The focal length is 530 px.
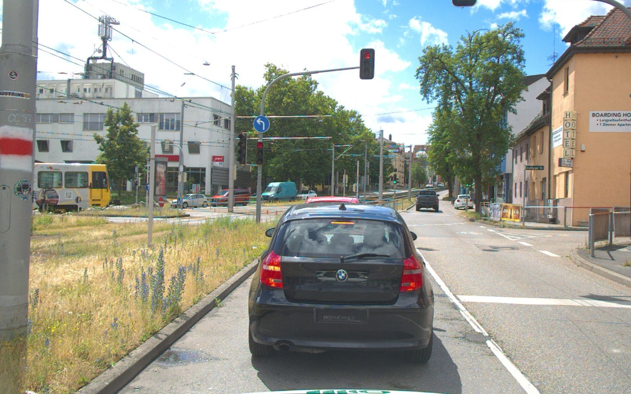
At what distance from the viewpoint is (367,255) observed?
436 centimetres

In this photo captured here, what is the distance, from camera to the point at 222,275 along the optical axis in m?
8.90

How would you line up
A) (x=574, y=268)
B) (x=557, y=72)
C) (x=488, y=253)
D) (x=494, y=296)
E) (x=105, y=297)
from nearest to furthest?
1. (x=105, y=297)
2. (x=494, y=296)
3. (x=574, y=268)
4. (x=488, y=253)
5. (x=557, y=72)

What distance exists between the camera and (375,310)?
431 cm

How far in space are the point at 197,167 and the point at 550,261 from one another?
197 feet

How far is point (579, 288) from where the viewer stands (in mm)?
9150

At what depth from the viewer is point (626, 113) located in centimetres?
2624

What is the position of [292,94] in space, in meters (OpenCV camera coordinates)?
(-3.94, -13.23, 74.12)

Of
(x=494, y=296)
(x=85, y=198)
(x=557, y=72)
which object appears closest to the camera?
(x=494, y=296)

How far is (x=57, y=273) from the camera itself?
345 inches

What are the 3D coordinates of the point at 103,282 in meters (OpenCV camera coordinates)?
(-3.24, 1.26, 7.93)

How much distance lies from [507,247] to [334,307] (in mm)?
13688

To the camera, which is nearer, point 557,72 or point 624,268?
point 624,268

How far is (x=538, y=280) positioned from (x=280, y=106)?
2808 inches

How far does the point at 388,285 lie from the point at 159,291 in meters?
3.03

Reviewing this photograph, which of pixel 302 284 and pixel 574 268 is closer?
pixel 302 284

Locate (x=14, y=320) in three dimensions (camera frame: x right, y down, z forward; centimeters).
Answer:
(-272, 107, 472)

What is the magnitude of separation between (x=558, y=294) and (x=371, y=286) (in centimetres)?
551

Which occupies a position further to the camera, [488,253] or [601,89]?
[601,89]

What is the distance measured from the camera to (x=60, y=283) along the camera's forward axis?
25.7 feet

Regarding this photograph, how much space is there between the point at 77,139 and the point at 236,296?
7278 cm

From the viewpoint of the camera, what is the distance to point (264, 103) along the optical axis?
7512cm

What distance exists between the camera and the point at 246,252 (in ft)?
38.5
